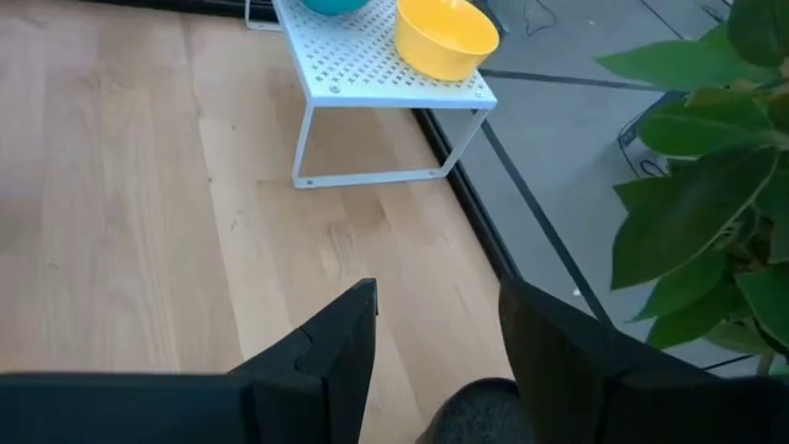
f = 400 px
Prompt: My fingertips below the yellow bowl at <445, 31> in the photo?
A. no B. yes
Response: B

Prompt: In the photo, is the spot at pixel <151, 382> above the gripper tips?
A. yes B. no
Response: B

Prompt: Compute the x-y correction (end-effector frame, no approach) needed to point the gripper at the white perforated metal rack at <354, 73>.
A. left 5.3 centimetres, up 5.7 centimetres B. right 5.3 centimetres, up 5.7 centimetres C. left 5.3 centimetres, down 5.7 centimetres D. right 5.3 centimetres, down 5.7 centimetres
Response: A

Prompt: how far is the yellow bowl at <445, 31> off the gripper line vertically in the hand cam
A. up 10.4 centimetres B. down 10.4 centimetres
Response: A

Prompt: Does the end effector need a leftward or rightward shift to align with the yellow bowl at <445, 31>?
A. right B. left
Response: A

